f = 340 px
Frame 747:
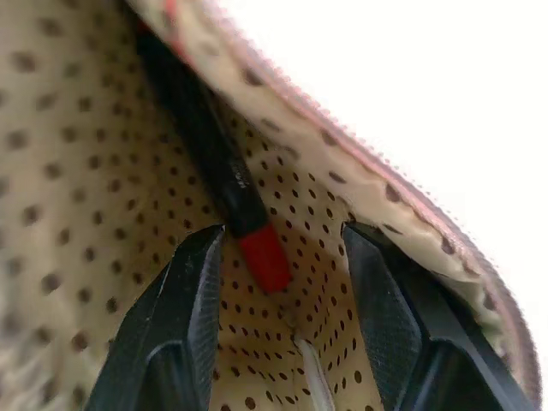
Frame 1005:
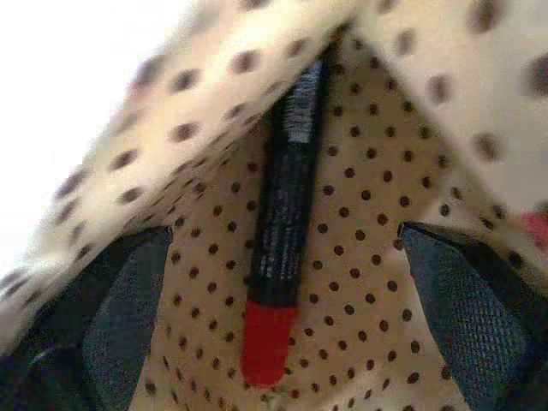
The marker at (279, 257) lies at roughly 12.8 cm from the camera.
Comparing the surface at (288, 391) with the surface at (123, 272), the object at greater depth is the surface at (288, 391).
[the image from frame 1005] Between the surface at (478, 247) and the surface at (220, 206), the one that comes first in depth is the surface at (478, 247).
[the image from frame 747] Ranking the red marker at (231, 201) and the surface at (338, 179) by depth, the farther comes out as the red marker at (231, 201).
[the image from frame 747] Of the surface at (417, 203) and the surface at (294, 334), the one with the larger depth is the surface at (294, 334).
